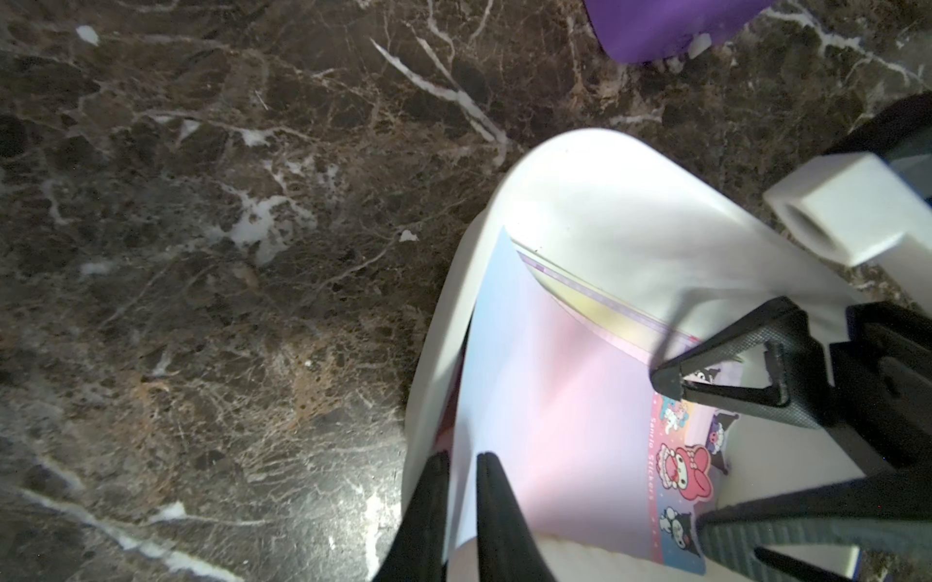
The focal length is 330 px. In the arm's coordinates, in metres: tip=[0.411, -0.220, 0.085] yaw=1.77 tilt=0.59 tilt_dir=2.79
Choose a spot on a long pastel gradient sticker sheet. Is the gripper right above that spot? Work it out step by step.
Long pastel gradient sticker sheet: at (597, 459)
Going straight down, the gripper lands at: (411, 396)
Offset right in the picture ≈ 0.104 m
Offset up in the picture ≈ -0.041 m
Picture right, in the arm's axes = (cos(yaw), sin(yaw)) = (cos(1.77), sin(1.77)) = (-0.198, 0.980)
Picture up, in the arm's axes = (-sin(yaw), cos(yaw)) = (-0.980, -0.198)
Move = offset right * picture right + offset up * picture up = 0.104 * (-0.198, 0.980) + (-0.041) * (-0.980, -0.198) = (0.020, 0.110) m
Goal = tip + move = (0.411, -0.220) + (0.020, 0.110) = (0.431, -0.110) m
Length of the move = sqrt(0.020^2 + 0.110^2) = 0.112 m
Lined up (within 0.02 m)? 0.112 >= 0.02, so no
